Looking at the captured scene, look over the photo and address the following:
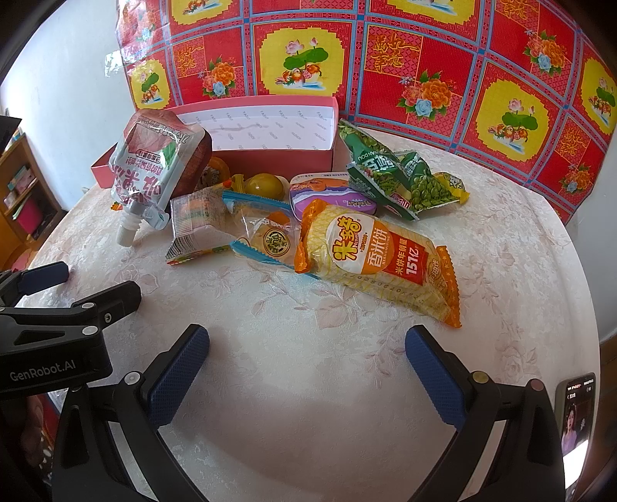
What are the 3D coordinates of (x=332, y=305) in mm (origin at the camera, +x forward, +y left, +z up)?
(113, -11, -23)

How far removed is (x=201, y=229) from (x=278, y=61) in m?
0.244

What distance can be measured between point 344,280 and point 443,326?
0.059m

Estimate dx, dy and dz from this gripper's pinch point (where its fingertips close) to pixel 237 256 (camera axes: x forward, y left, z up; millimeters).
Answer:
(0, 41, 38)

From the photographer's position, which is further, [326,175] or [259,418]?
[326,175]

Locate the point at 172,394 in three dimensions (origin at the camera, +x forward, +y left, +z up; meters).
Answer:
(0.064, 0.048, -0.048)

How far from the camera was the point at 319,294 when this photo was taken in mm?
117

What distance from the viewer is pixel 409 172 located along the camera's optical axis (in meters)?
0.149

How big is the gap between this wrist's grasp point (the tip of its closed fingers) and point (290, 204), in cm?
7.2

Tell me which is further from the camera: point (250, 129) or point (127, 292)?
point (250, 129)

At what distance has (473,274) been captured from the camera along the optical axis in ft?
0.408

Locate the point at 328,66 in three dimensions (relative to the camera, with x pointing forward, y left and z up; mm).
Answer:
(204, -22, 217)

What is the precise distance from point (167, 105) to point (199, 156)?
0.297 meters

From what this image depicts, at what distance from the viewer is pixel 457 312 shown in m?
0.106

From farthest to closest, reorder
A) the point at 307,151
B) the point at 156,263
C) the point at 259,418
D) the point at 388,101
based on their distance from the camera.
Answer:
the point at 388,101, the point at 307,151, the point at 156,263, the point at 259,418

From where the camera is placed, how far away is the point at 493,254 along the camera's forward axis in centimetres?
13.4

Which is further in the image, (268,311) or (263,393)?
(268,311)

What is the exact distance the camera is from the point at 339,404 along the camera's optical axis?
86mm

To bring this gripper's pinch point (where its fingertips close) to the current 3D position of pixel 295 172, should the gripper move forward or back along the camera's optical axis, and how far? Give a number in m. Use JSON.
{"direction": "forward", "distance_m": 0.032}

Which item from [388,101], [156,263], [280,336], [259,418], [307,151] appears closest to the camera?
[259,418]

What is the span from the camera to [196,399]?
0.274ft

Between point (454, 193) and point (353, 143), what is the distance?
0.100 meters

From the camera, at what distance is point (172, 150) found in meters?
0.108

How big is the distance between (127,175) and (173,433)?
14.8 centimetres

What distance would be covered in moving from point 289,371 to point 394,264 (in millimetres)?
67

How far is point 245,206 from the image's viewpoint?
129 millimetres

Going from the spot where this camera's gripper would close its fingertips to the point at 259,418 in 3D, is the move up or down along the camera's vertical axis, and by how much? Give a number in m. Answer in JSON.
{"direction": "down", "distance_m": 0.030}
